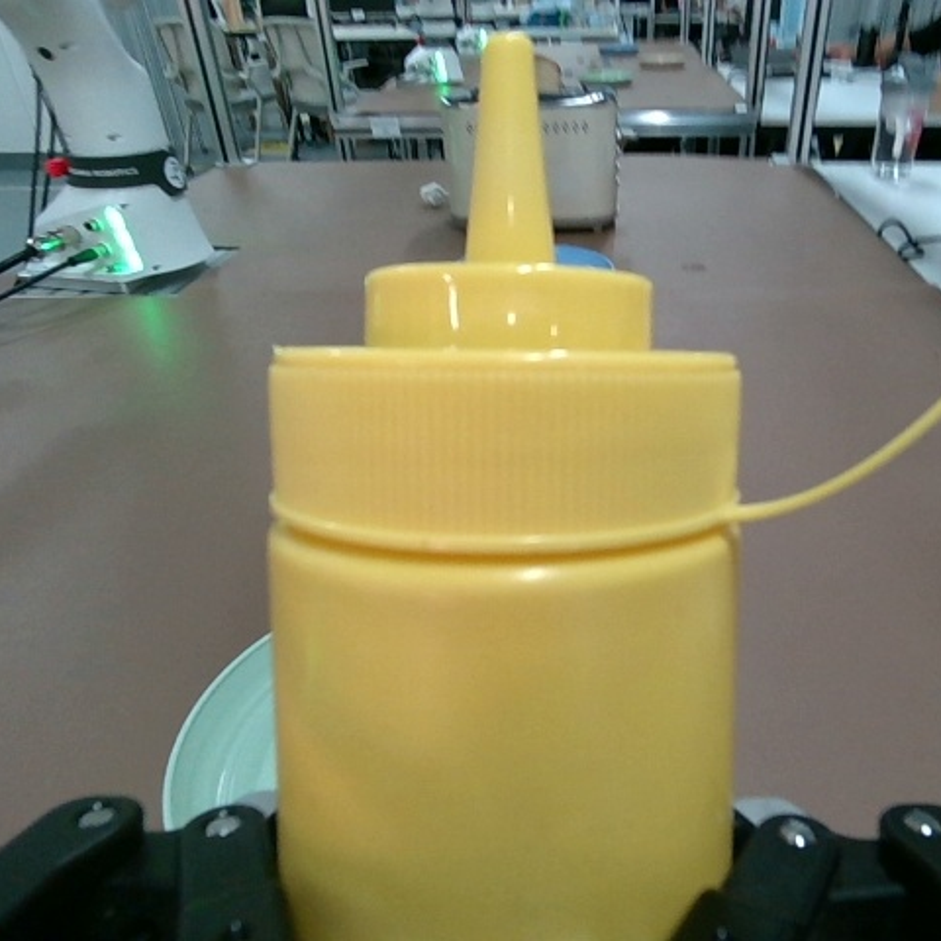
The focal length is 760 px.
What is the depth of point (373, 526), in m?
0.075
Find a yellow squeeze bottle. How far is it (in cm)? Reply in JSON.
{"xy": [504, 540], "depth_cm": 7.4}
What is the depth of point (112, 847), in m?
0.098
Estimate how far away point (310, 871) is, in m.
0.089
